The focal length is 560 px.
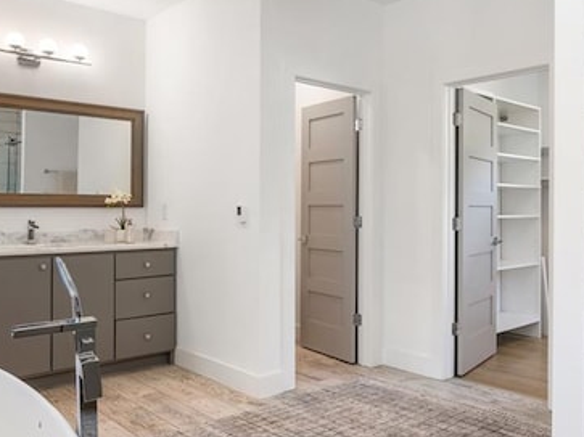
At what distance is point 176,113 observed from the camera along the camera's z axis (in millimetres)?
4392

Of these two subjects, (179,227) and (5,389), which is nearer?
(5,389)

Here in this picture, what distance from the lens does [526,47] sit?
3.24 meters

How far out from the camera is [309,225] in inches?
182

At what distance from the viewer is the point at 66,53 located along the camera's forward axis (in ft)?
14.4

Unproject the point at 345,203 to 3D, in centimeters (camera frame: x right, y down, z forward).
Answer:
(41, -12, 422)

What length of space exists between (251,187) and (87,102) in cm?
172

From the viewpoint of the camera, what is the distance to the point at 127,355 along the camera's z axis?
13.6ft

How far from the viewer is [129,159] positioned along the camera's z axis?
15.3 feet

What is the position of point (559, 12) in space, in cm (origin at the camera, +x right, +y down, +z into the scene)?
(103, -80, 201)

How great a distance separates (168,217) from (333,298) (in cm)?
143

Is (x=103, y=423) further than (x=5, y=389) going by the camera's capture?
Yes

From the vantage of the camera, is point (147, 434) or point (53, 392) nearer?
point (147, 434)

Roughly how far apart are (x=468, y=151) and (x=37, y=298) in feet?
9.94

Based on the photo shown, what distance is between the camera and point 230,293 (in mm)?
3809

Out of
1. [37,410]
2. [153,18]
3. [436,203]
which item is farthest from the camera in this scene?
[153,18]

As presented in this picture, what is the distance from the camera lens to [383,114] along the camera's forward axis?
13.6 ft

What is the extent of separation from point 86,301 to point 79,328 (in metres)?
2.47

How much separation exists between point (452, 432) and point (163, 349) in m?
2.29

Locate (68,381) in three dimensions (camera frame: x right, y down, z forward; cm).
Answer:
(-149, 109, 405)

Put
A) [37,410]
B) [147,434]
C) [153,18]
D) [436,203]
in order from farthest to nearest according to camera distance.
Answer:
[153,18]
[436,203]
[147,434]
[37,410]

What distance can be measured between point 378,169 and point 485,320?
1408 mm

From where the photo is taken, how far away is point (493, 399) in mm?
3358
